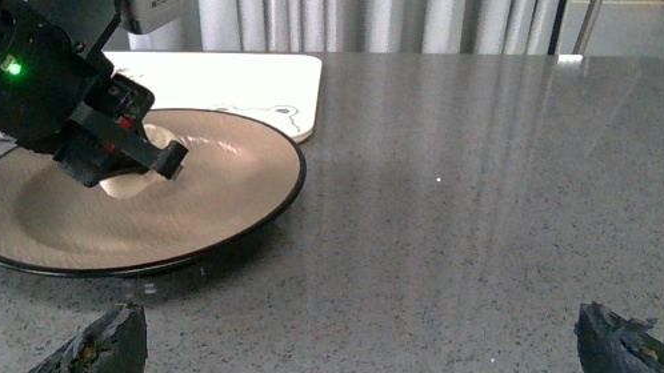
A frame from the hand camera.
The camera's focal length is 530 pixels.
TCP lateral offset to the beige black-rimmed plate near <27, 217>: 18.9 cm left
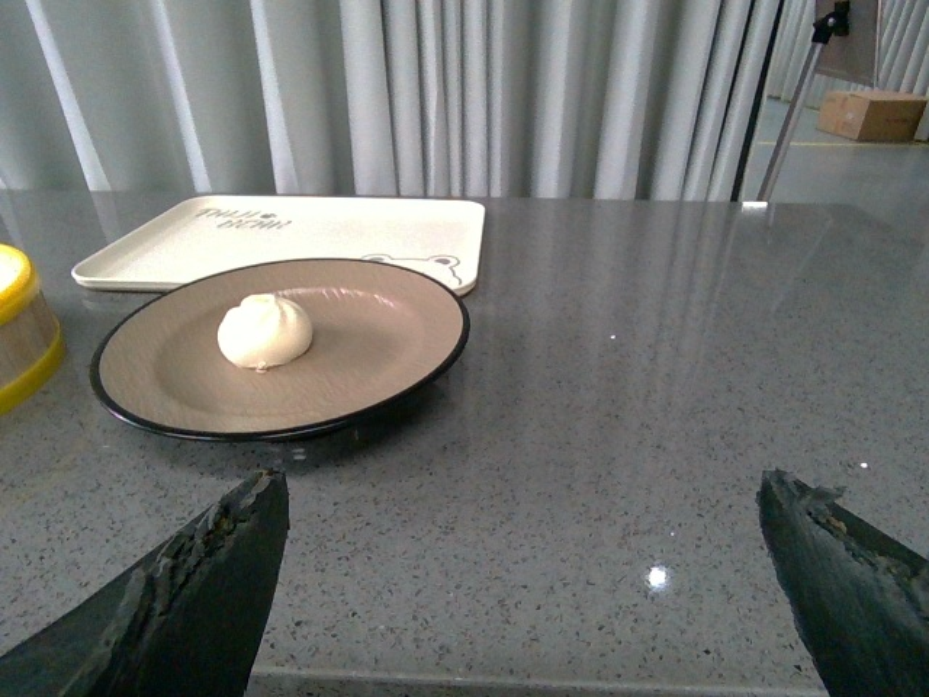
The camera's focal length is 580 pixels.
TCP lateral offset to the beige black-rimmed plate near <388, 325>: 6.3 cm left
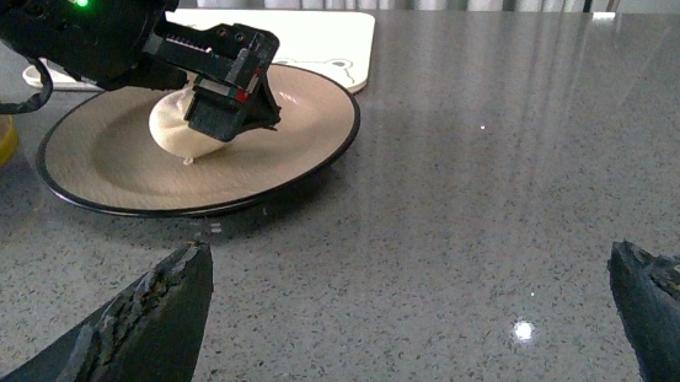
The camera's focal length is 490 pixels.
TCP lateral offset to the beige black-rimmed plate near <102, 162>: 18.8 cm left
